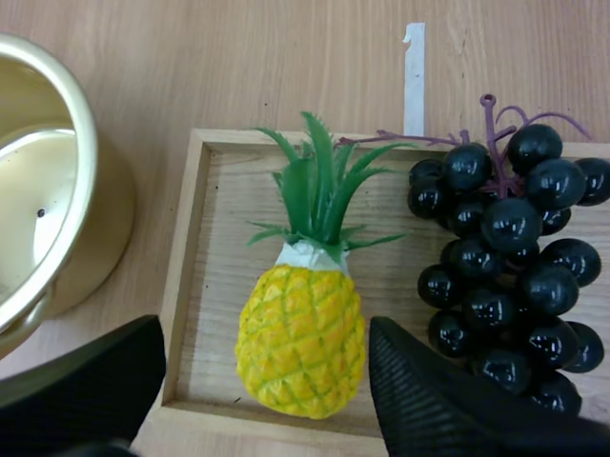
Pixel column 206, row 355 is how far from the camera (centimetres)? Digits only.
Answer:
20.2
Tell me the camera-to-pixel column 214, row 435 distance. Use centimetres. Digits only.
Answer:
20.1
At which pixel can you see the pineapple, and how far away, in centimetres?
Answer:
column 300, row 353, 14.1 cm
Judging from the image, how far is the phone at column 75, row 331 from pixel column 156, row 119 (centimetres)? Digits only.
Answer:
No phone in this image.
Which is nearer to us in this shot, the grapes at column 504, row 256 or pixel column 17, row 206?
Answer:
grapes at column 504, row 256
